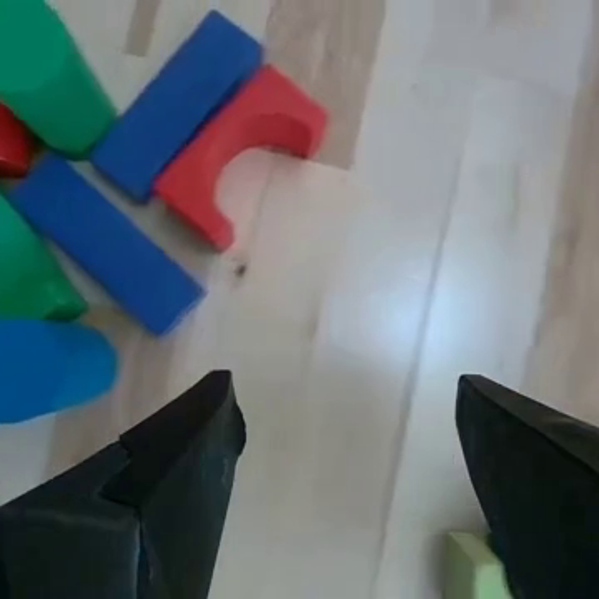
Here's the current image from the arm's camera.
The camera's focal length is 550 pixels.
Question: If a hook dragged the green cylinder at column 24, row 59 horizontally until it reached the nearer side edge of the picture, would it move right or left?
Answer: left

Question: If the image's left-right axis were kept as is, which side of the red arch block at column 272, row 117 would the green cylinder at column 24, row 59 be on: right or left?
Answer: left

